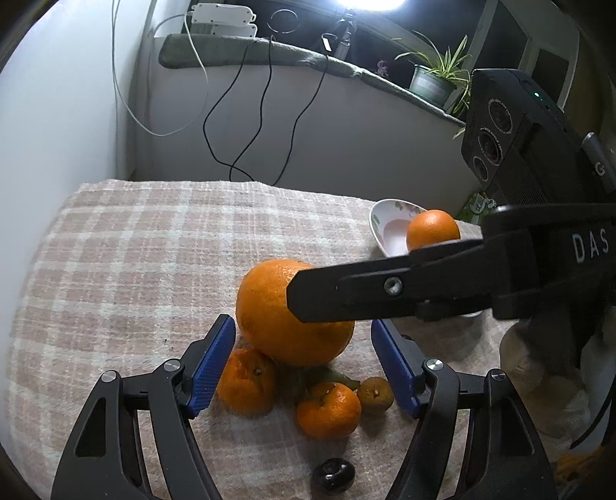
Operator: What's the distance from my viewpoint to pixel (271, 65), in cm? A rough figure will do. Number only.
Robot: 36
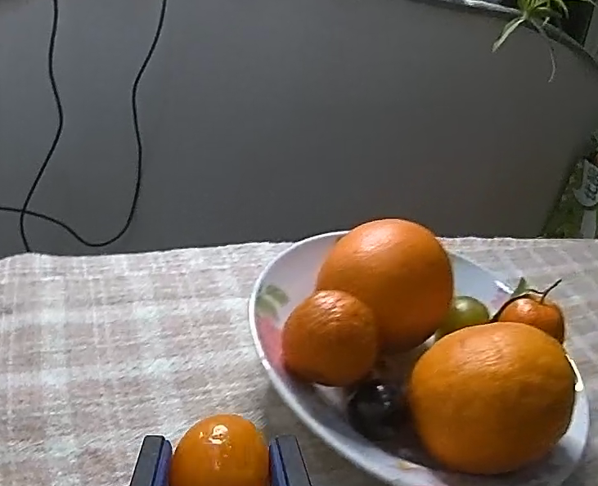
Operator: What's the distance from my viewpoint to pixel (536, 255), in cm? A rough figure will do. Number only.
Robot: 42
